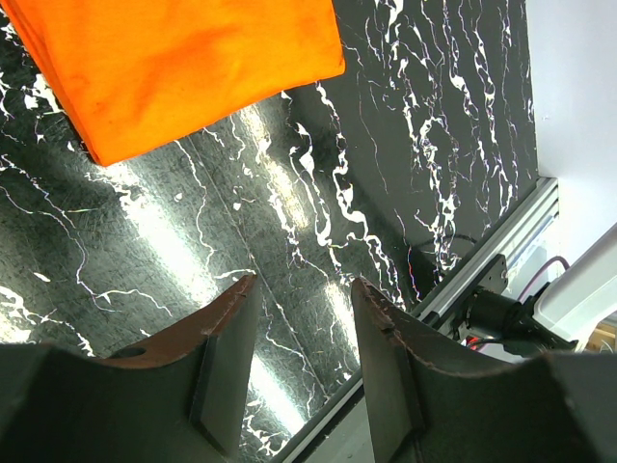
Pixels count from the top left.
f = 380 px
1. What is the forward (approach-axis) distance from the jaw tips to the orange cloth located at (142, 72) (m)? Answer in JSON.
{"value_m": 0.140}
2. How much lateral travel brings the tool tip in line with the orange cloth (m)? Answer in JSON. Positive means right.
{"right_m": -0.101}
